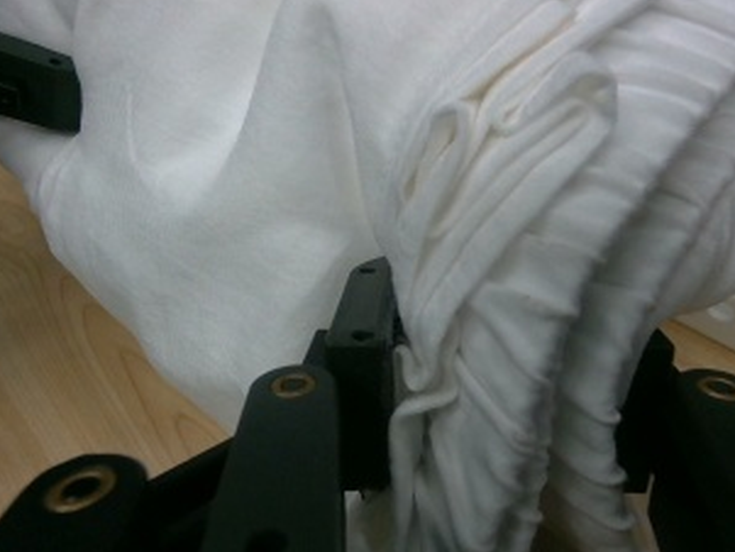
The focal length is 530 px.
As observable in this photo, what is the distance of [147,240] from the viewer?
0.13m

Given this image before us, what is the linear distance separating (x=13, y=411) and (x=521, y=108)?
26.1cm

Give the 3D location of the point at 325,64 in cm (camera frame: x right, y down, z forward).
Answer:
(-0.7, -3.8, 9.7)

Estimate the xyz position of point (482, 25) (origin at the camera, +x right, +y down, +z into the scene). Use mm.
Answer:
(16, -36, 74)

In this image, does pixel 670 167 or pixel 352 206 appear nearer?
pixel 670 167

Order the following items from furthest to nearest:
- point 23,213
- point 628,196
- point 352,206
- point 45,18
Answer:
1. point 23,213
2. point 45,18
3. point 352,206
4. point 628,196

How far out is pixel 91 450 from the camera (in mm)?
225

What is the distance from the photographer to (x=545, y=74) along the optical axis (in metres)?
0.06

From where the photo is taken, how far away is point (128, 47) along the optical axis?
0.15 metres

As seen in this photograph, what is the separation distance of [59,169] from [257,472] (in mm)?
147

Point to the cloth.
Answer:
(492, 265)

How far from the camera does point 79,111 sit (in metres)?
0.17

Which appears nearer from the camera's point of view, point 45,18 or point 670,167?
point 670,167

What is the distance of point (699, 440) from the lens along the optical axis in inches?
2.27

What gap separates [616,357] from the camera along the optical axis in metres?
0.07

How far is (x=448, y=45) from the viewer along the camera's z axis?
0.258 feet

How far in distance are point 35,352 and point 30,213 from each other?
104 millimetres
